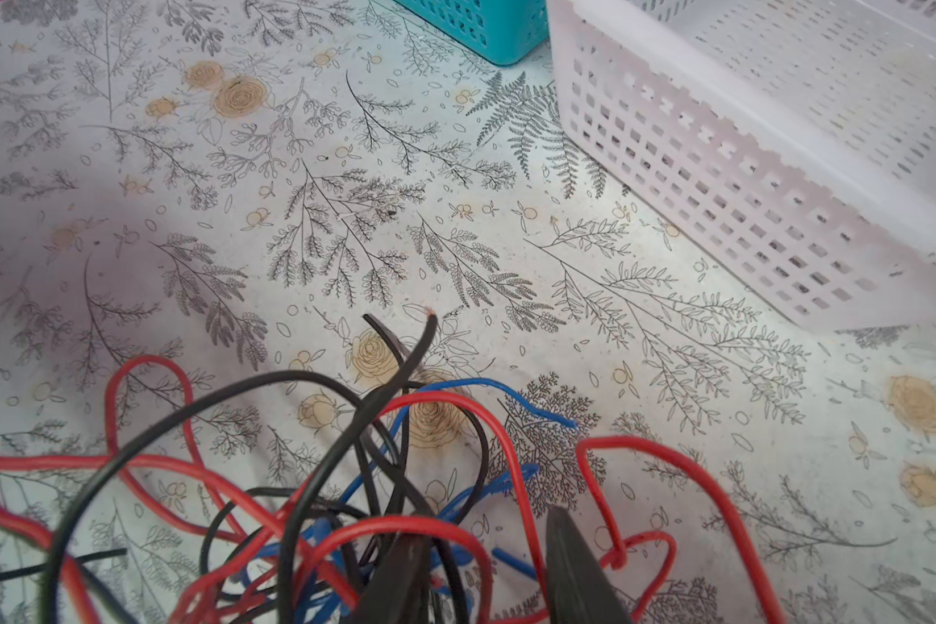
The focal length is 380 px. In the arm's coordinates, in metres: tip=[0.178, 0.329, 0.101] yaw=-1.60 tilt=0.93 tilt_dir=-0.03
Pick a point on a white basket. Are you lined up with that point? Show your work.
White basket: pixel (841, 227)
Going straight down, the gripper lands at: (484, 525)
Error right in the picture ≈ 0.132 m
Error up in the picture ≈ 0.092 m
Picture right, in the arm's axes = (cos(yaw), sin(yaw)) = (cos(-1.60), sin(-1.60)) = (-0.029, -1.000)
Picture up, in the arm's axes = (-sin(yaw), cos(yaw)) = (1.000, -0.029)
Move = error right * picture right + error up * picture up = 0.132 * (-0.029, -1.000) + 0.092 * (1.000, -0.029) = (0.088, -0.135) m
Goal = tip + move = (0.178, 0.329) + (0.088, -0.135) = (0.266, 0.194) m
Distance to move = sqrt(0.088^2 + (-0.135)^2) = 0.161 m
Lined up (within 0.02 m)? 0.161 >= 0.02, so no
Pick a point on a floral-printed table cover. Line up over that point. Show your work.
Floral-printed table cover: pixel (242, 163)
Going straight down, the gripper lands at: (484, 525)
Error right in the picture ≈ -0.161 m
Error up in the picture ≈ 0.202 m
Picture right, in the arm's axes = (cos(yaw), sin(yaw)) = (cos(-1.60), sin(-1.60)) = (-0.029, -1.000)
Picture up, in the arm's axes = (-sin(yaw), cos(yaw)) = (1.000, -0.029)
Move = error right * picture right + error up * picture up = -0.161 * (-0.029, -1.000) + 0.202 * (1.000, -0.029) = (0.207, 0.155) m
Goal = tip + move = (0.178, 0.329) + (0.207, 0.155) = (0.385, 0.484) m
Distance to move = sqrt(0.207^2 + 0.155^2) = 0.259 m
Lined up already (within 0.02 m)? 0.259 >= 0.02, so no
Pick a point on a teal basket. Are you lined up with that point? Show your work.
Teal basket: pixel (493, 16)
Going straight down, the gripper lands at: (484, 525)
Error right in the picture ≈ 0.006 m
Error up in the picture ≈ 0.276 m
Picture right, in the arm's axes = (cos(yaw), sin(yaw)) = (cos(-1.60), sin(-1.60)) = (-0.029, -1.000)
Picture up, in the arm's axes = (-sin(yaw), cos(yaw)) = (1.000, -0.029)
Move = error right * picture right + error up * picture up = 0.006 * (-0.029, -1.000) + 0.276 * (1.000, -0.029) = (0.276, -0.014) m
Goal = tip + move = (0.178, 0.329) + (0.276, -0.014) = (0.454, 0.315) m
Distance to move = sqrt(0.276^2 + (-0.014)^2) = 0.276 m
Lined up (within 0.02 m)? 0.276 >= 0.02, so no
